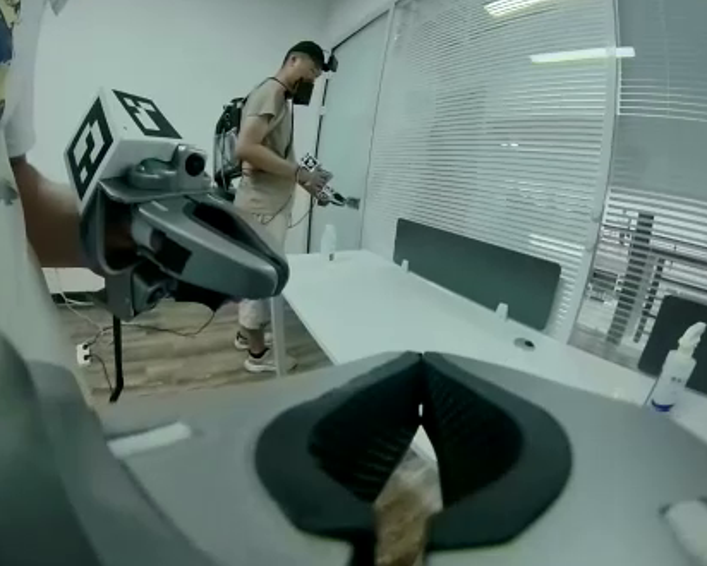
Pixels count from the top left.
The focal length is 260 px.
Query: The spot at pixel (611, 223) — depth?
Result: 19.6 inches or so.
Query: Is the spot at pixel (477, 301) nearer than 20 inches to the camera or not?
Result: Nope
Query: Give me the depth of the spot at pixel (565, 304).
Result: I'd say 26.2 inches.
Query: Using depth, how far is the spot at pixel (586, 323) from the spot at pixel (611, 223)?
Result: ~12.9 inches
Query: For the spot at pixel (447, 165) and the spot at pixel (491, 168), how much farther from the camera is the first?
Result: By about 7.3 inches.
